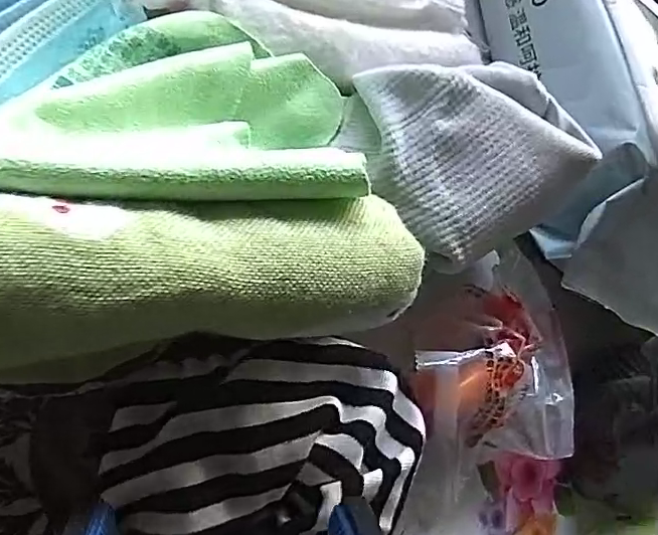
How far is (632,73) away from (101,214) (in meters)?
0.193

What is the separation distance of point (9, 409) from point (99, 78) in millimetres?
79

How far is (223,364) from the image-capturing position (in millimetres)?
135

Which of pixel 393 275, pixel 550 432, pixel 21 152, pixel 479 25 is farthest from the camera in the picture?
pixel 479 25

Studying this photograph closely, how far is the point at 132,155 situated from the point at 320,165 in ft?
0.115

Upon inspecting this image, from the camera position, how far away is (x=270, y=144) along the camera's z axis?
15.9cm

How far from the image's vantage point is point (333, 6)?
7.13 inches

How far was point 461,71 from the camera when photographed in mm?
166

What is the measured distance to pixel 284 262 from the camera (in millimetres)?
111

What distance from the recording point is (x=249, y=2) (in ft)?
0.550

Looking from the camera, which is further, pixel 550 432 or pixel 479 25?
pixel 479 25

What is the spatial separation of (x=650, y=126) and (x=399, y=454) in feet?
0.468

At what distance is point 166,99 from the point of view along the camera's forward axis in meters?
0.137

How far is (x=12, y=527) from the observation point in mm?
119

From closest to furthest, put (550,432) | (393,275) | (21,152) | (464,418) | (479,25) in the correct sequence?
(21,152) → (393,275) → (464,418) → (550,432) → (479,25)

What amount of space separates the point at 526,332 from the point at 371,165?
7.5 centimetres

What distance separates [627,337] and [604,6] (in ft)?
0.429

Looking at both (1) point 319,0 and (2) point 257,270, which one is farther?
(1) point 319,0

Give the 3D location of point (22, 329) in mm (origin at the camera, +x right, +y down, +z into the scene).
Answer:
(-48, 9, 89)

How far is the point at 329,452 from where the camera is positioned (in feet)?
0.465

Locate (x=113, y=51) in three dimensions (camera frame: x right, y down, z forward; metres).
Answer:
(-0.053, -0.057, 0.146)

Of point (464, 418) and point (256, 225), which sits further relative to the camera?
point (464, 418)

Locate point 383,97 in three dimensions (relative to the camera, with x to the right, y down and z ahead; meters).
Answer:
(0.016, -0.046, 0.162)
